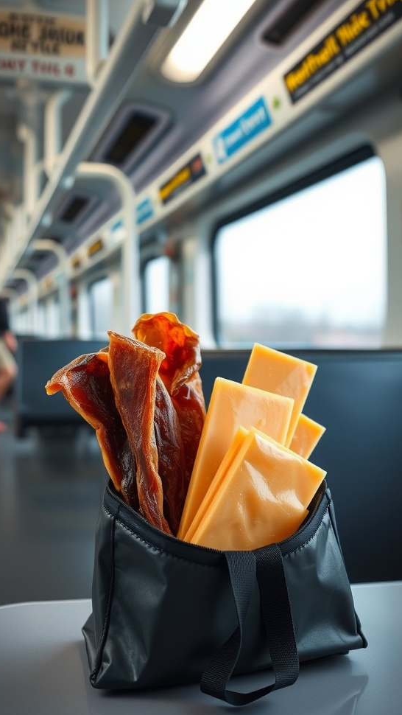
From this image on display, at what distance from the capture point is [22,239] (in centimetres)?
544

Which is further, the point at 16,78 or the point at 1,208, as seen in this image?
the point at 1,208

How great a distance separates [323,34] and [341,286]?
4.59 ft

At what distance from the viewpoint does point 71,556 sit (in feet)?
6.27

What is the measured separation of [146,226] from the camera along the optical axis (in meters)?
6.19

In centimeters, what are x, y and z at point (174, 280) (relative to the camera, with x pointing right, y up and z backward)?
(-26, 75, -610)

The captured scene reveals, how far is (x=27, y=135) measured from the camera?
4.73 metres

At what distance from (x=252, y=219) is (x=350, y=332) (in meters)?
1.73

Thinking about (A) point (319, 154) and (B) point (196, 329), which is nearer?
(A) point (319, 154)

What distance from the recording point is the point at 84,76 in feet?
8.66

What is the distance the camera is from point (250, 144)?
3.81 m

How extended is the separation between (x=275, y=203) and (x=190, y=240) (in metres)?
1.38

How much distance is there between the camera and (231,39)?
3662 mm

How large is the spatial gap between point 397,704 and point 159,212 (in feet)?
18.2

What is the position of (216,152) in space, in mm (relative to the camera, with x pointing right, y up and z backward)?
(105, 1422, -4380)

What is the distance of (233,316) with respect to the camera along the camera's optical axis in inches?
212

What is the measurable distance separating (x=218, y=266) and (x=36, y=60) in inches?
123

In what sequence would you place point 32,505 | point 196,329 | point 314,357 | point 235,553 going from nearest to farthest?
point 235,553 < point 314,357 < point 32,505 < point 196,329

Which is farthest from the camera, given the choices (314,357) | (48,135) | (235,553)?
(48,135)

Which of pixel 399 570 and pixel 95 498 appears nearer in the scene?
pixel 399 570

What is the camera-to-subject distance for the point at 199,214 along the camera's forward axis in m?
5.57

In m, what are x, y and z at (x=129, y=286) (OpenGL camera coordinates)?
(-0.32, 0.32, -2.79)

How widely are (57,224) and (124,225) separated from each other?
22.5ft
